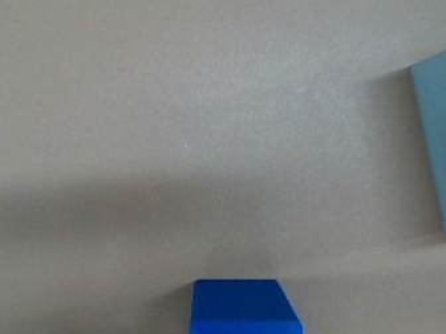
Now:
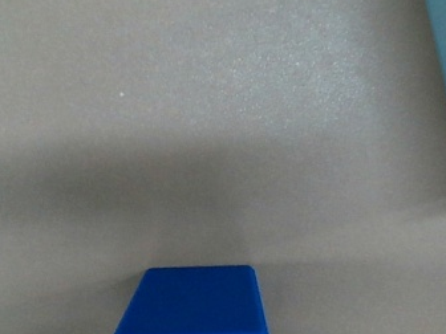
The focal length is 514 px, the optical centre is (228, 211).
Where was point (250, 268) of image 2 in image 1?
[276, 281]
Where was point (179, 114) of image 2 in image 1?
[228, 162]
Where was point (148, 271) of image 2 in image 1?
[196, 281]
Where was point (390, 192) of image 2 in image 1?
[384, 229]
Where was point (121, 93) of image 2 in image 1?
[185, 144]
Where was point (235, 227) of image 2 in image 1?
[265, 250]
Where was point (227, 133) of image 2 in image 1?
[263, 178]
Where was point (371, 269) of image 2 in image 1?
[367, 288]
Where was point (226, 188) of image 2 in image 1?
[260, 220]
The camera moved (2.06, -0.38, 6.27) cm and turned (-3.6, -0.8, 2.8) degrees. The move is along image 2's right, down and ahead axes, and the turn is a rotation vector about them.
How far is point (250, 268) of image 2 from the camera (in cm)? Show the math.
Match in image 1: (276, 281)
Lens distortion: small
With the camera's turn undone = (276, 281) rotated by (3.6, 0.8, -2.8) degrees = (285, 246)
Parallax in x = 285 − 250 = 35 px
Pixels from centre = 285 − 228 = 57 px
Depth = (focal length × move right − pixels from centre × move ahead) ÷ parallax = (514 × 2.06 − 57 × 6.27) ÷ 35 = (1058.84 − 357.39) ÷ 35 = 701.45 ÷ 35 = 20.0 cm
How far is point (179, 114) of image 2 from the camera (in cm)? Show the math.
Match in image 1: (228, 162)
Lens distortion: small
With the camera's turn undone = (228, 162) rotated by (3.6, 0.8, -2.8) degrees = (232, 129)
Parallax in x = 232 − 179 = 53 px
Pixels from centre = 232 − 228 = 4 px
Depth = (focal length × move right − pixels from centre × move ahead) ÷ parallax = (514 × 2.06 − 4 × 6.27) ÷ 53 = (1058.84 − 25.08) ÷ 53 = 1033.76 ÷ 53 = 19.5 cm
